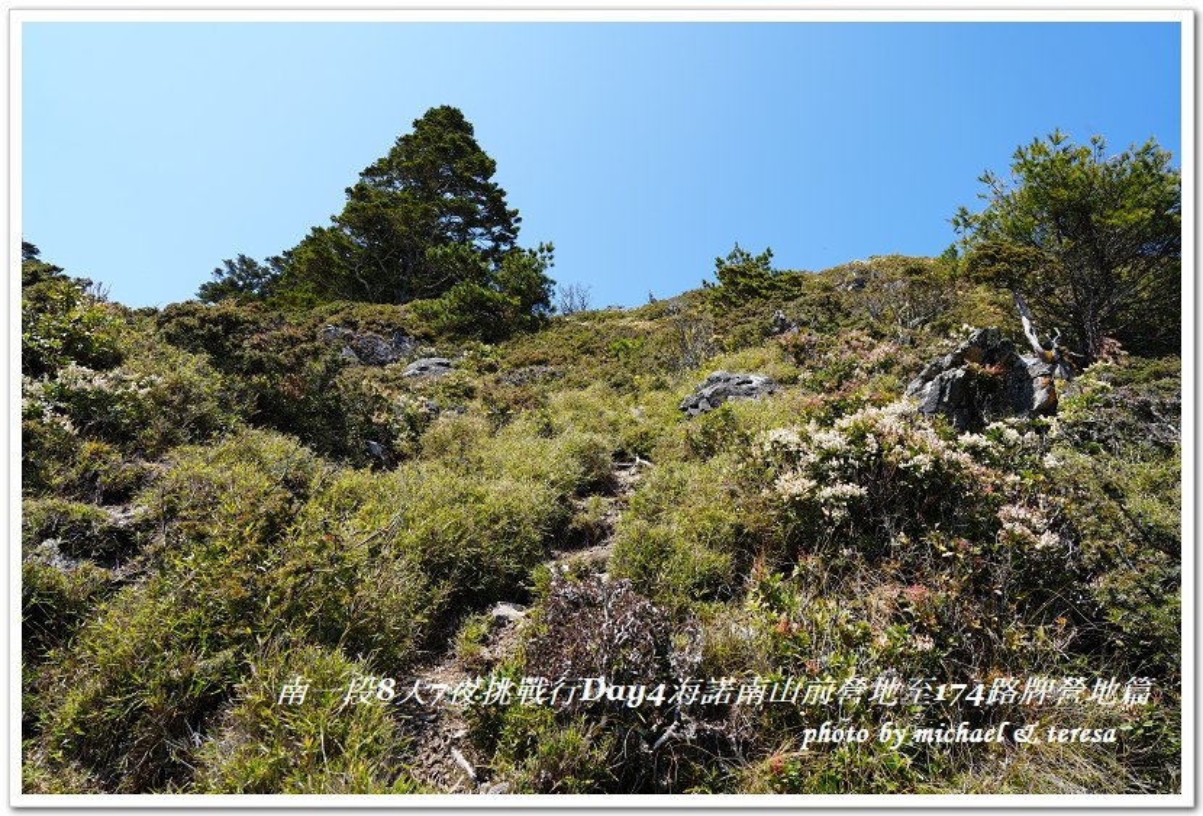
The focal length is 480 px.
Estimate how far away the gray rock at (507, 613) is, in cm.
441.2
